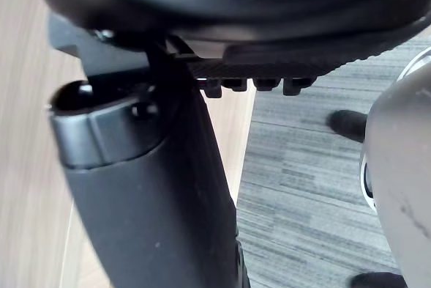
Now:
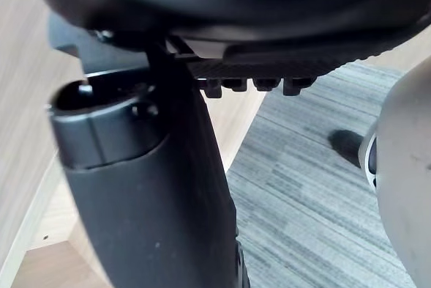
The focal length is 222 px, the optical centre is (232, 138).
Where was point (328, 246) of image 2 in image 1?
[356, 228]
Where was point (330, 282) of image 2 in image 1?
[368, 262]
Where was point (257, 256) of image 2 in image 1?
[291, 256]
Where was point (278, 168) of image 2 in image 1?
[286, 166]
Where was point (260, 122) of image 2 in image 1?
[256, 127]
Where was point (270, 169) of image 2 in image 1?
[279, 170]
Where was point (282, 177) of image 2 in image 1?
[293, 174]
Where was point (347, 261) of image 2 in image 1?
[379, 238]
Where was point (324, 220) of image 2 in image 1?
[345, 204]
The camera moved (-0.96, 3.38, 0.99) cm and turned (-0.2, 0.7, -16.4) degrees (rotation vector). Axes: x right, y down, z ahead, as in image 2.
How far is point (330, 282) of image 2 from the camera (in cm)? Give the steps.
In image 1: (368, 262)
Lens distortion: small
With the camera's turn undone = (368, 262) rotated by (0.2, -0.7, 16.4) degrees = (324, 293)
Disparity in y = 293 - 282 = 11 px
Pixels from centre = 293 - 138 = 155 px
Depth = (focal length · move down - pixels from centre · move ahead) / disparity = (222 · 3.38 - 155 · 0.99) / 11 = (750.36 - 153.45) / 11 = 596.91 / 11 = 54.3 cm
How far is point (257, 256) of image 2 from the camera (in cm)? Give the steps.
In image 1: (291, 256)
Lens distortion: small
With the camera's turn undone = (291, 256) rotated by (0.2, -0.7, 16.4) degrees = (253, 266)
Disparity in y = 266 - 256 = 10 px
Pixels from centre = 266 - 138 = 128 px
Depth = (focal length · move down - pixels from centre · move ahead) / disparity = (222 · 3.38 - 128 · 0.99) / 10 = (750.36 - 126.72) / 10 = 623.64 / 10 = 62.4 cm
